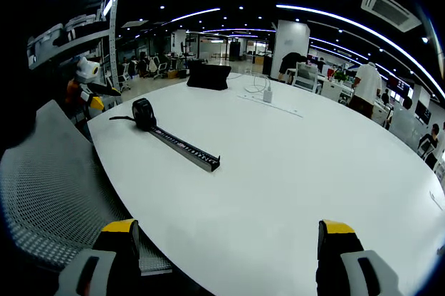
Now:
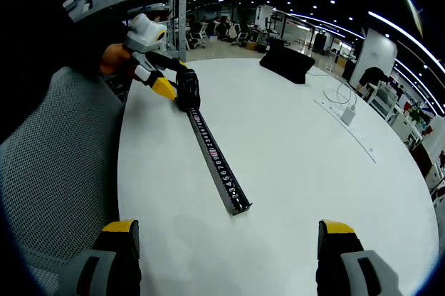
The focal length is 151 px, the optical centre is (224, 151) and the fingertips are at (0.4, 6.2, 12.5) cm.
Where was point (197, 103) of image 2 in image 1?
[154, 122]
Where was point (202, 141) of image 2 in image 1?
[169, 142]
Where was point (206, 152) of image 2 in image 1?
[175, 147]
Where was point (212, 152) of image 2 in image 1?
[179, 145]
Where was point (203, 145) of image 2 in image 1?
[171, 144]
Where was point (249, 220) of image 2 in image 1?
[224, 172]
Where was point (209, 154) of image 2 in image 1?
[178, 146]
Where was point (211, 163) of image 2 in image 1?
[182, 150]
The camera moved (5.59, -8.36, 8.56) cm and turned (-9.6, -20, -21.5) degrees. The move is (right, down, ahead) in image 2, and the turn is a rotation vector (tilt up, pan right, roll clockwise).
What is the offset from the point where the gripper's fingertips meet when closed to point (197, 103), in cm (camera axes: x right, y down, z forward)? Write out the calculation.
Same point in image 1: (154, 122)
Lens distortion: too large to triangulate
Depth by eye ≈ 31.9 cm
Right of the camera ≈ -5.9 cm
Down from the camera ≈ -10.7 cm
Offset = (right, down, depth) − fingertips = (-5.9, -10.7, 31.9) − (0.4, 6.2, 12.5) = (-6.3, -16.9, 19.4) cm
If I closed now, would that point be between the fingertips? no
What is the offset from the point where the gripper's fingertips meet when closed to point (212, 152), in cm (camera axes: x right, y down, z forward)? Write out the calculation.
Same point in image 1: (179, 145)
Lens distortion: small
Without the rotation = (179, 145) rotated by (9.6, 20, 21.5) degrees = (241, 114)
Shift in y = 114 − 152 = -38 px
Pixels from centre = 114 − 151 = -37 px
Depth = (focal length × move down − pixels from centre × move ahead) / shift = (151 × (-8.36) − (-37) × 8.56) / (-38) = (-1262.36 − (-316.72)) / (-38) = -945.64 / (-38) = 24.9 cm
Right of the camera = (x − centre x) × depth / focal length = (212 − 224) × 24.9 / 151 = -2.0 cm
Down from the camera = (y − centre y) × depth / focal length = (152 − 151) × 24.9 / 151 = 0.2 cm
Offset = (right, down, depth) − fingertips = (-2.0, 0.2, 24.9) − (0.4, 6.2, 12.5) = (-2.4, -6.0, 12.4) cm
If I closed now, would that point be between the fingertips? no
